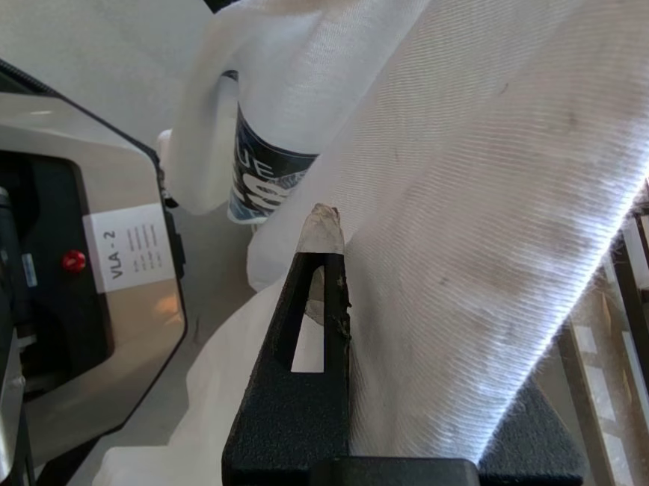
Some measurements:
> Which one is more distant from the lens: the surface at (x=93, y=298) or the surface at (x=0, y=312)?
the surface at (x=93, y=298)
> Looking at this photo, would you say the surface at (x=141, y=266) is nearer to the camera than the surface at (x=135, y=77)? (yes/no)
yes
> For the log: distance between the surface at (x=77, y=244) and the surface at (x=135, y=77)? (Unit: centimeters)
roughly 39.3 cm
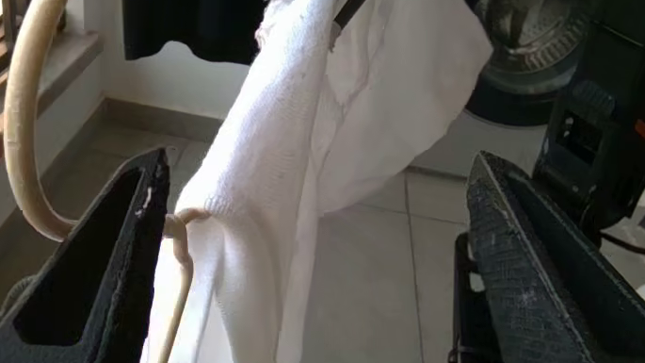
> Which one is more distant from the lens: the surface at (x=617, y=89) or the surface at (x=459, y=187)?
the surface at (x=459, y=187)
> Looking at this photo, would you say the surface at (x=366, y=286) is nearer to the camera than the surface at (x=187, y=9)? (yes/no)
no
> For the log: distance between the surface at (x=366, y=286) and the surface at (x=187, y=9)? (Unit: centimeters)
roughly 74.3 cm
